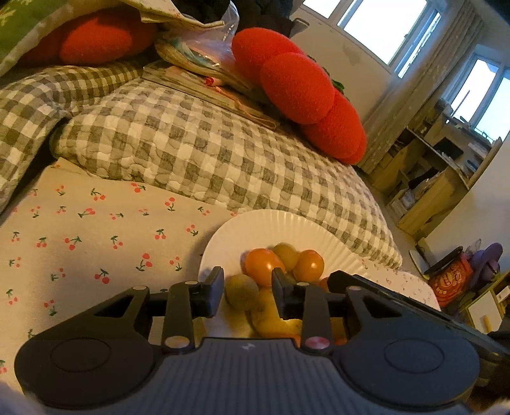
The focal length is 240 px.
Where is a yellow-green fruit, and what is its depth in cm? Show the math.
Pixel: (241, 290)
Endpoints: (241, 273), (241, 312)
Apparent size = 312 - 273 = 39 px
True size ~ 3.0 cm
Distance = focal length * true size / apparent size = 240 * 3.0 / 39 = 18.5 cm
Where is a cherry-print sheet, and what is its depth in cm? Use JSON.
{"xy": [96, 239], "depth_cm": 18.1}
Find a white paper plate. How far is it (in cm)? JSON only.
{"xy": [287, 220], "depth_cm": 26.1}
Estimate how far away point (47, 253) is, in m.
0.147
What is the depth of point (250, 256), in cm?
20.2
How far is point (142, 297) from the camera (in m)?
0.085
